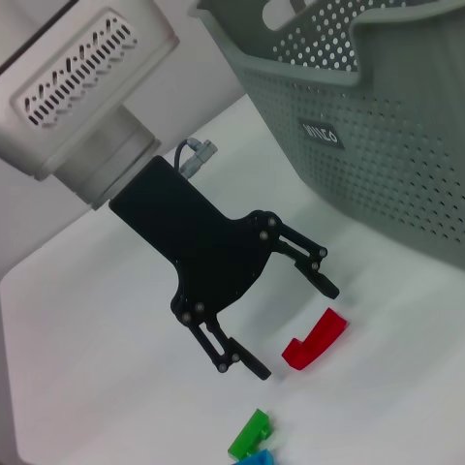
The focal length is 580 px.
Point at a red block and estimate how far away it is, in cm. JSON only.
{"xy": [316, 340], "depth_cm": 41.0}
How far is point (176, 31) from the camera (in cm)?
81.1
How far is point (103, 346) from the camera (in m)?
0.56
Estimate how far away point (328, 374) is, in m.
0.39
